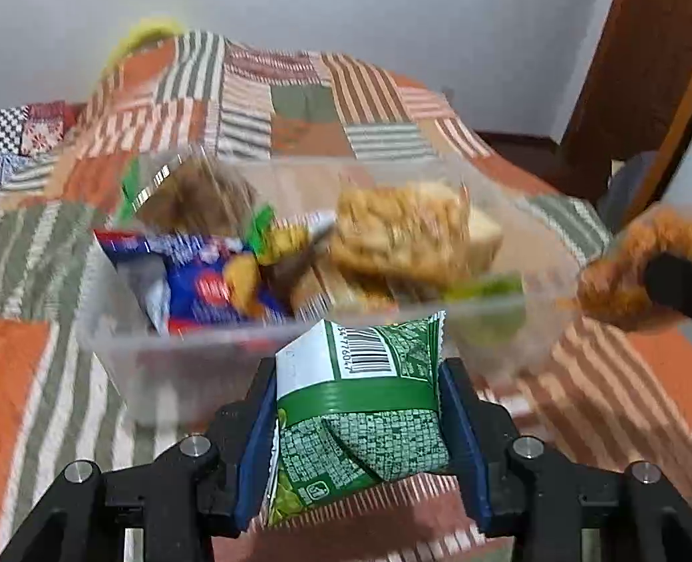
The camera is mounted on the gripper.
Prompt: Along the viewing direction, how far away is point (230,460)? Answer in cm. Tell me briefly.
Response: Measured from the camera, point (230,460) is 7.6 cm away.

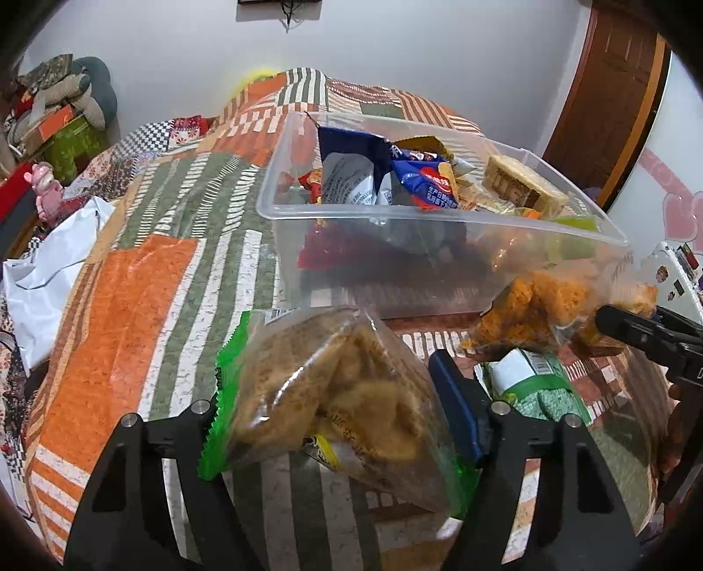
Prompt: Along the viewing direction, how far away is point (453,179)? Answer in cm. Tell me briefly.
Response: Measured from the camera, point (453,179) is 11.7 cm away.

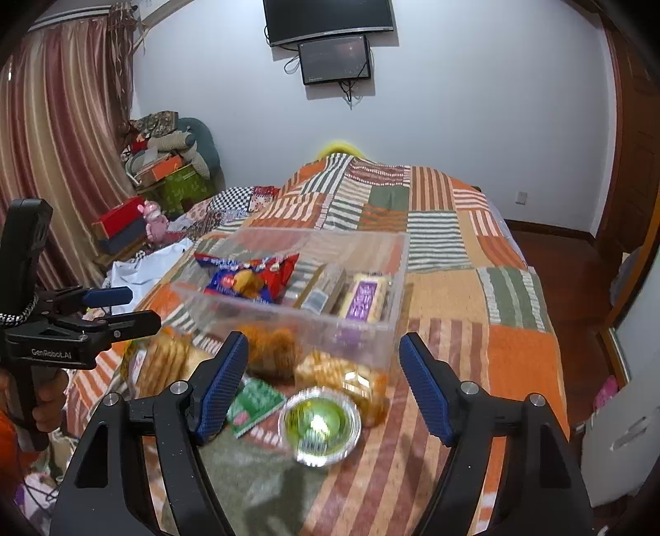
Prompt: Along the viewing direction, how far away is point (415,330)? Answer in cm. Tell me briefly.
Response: Measured from the camera, point (415,330) is 25.3 cm away.

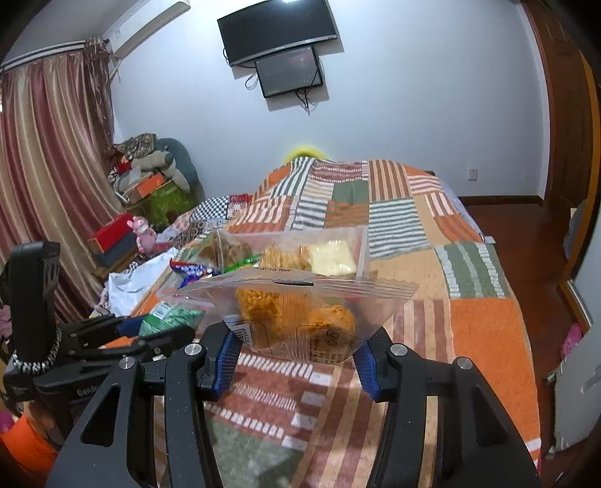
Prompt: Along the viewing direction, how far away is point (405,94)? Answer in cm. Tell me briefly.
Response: Measured from the camera, point (405,94) is 111.2 cm away.

